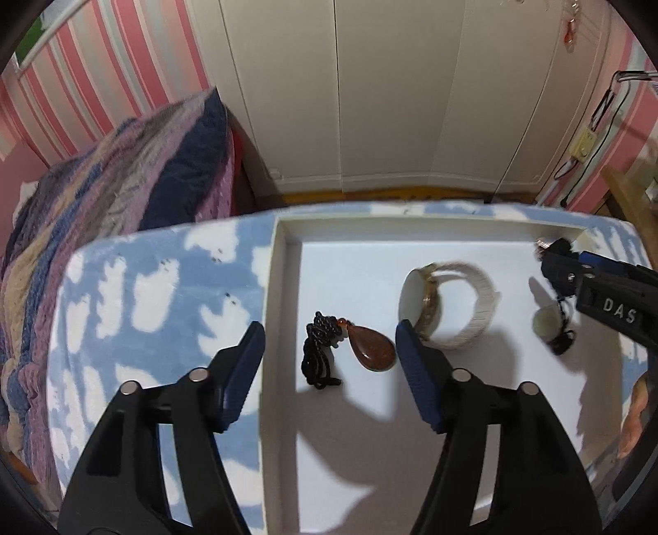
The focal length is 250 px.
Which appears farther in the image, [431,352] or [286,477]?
[286,477]

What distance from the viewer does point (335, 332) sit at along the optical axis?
0.538ft

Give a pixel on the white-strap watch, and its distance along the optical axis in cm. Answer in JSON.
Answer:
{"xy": [446, 306], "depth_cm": 17.6}

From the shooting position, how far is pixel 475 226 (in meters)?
0.18

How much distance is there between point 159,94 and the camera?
1.01m

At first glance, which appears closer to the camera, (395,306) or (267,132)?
(395,306)

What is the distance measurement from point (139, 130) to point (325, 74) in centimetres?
81.6

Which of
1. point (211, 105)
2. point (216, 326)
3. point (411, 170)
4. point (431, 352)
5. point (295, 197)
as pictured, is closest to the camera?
point (431, 352)

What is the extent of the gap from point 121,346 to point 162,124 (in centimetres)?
103.4

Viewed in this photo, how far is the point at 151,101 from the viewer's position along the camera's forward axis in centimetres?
102.4

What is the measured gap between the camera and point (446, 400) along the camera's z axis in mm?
62

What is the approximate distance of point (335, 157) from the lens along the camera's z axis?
3.082ft

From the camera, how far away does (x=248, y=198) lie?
3.321 feet

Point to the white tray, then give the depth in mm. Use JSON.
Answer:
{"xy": [283, 296], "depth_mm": 181}

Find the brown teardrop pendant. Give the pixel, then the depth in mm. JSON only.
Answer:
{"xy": [372, 350], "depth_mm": 155}

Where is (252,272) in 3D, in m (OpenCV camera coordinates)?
(-0.060, 0.007, 0.194)

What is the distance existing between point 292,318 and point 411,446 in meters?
0.12

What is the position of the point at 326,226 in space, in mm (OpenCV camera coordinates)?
(-2, -26, 187)

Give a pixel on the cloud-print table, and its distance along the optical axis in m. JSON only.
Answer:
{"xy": [135, 296], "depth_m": 0.185}

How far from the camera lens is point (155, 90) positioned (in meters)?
0.97

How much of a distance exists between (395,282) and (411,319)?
0.04 metres
